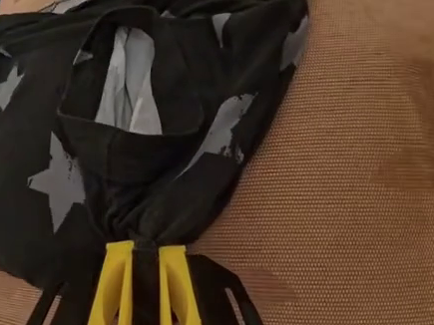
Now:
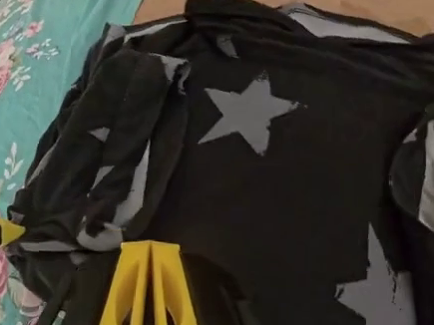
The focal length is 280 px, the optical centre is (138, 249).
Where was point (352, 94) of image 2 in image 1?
[61, 50]
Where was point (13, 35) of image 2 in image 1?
out of view
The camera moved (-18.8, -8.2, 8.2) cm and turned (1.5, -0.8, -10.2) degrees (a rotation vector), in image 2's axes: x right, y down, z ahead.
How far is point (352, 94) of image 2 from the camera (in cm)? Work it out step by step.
In image 1: (61, 50)
Lens distortion: too large to triangulate
Depth by eye: about 14.6 cm
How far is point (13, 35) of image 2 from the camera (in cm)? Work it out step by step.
In image 1: out of view, so can't triangulate
Depth by eye: about 38.6 cm
